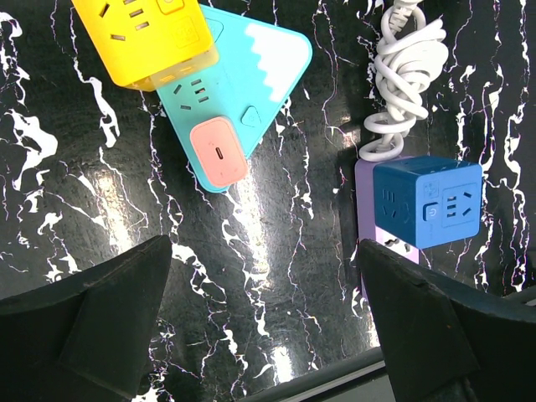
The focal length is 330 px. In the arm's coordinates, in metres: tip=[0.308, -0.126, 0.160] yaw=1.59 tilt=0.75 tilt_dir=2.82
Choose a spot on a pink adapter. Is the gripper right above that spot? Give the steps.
Pink adapter: pixel (219, 152)
Going straight down, the gripper lands at: (216, 197)
Error right in the picture ≈ -0.009 m
Error up in the picture ≈ 0.041 m
Picture right, in the arm's axes = (cos(yaw), sin(yaw)) = (cos(1.59), sin(1.59)) = (-0.019, 1.000)
Picture up, in the arm's axes = (-sin(yaw), cos(yaw)) = (-1.000, -0.019)
Move = error right × picture right + error up × picture up = -0.009 × (-0.019, 1.000) + 0.041 × (-1.000, -0.019) = (-0.041, -0.010) m
Target = tip + move = (0.308, -0.126) + (-0.041, -0.010) = (0.267, -0.136) m
Distance to move = √((-0.041)² + (-0.010)²) = 0.042 m
Lined up (within 0.02 m)? 0.042 ≥ 0.02, so no
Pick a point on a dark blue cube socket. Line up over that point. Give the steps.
Dark blue cube socket: pixel (432, 201)
Going straight down, the gripper lands at: (216, 197)
Error right in the picture ≈ 0.145 m
Error up in the picture ≈ 0.007 m
Picture right, in the arm's axes = (cos(yaw), sin(yaw)) = (cos(1.59), sin(1.59)) = (-0.019, 1.000)
Picture up, in the arm's axes = (-sin(yaw), cos(yaw)) = (-1.000, -0.019)
Move = error right × picture right + error up × picture up = 0.145 × (-0.019, 1.000) + 0.007 × (-1.000, -0.019) = (-0.010, 0.145) m
Target = tip + move = (0.308, -0.126) + (-0.010, 0.145) = (0.298, 0.019) m
Distance to move = √((-0.010)² + 0.145²) = 0.145 m
Already lined up (within 0.02 m)? 0.145 ≥ 0.02, so no
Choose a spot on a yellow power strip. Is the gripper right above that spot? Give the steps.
Yellow power strip: pixel (146, 37)
Going straight down, the gripper lands at: (216, 197)
Error right in the picture ≈ -0.049 m
Error up in the picture ≈ 0.101 m
Picture right, in the arm's axes = (cos(yaw), sin(yaw)) = (cos(1.59), sin(1.59)) = (-0.019, 1.000)
Picture up, in the arm's axes = (-sin(yaw), cos(yaw)) = (-1.000, -0.019)
Move = error right × picture right + error up × picture up = -0.049 × (-0.019, 1.000) + 0.101 × (-1.000, -0.019) = (-0.100, -0.051) m
Target = tip + move = (0.308, -0.126) + (-0.100, -0.051) = (0.208, -0.177) m
Distance to move = √((-0.100)² + (-0.051)²) = 0.112 m
Lined up (within 0.02 m)? 0.112 ≥ 0.02, so no
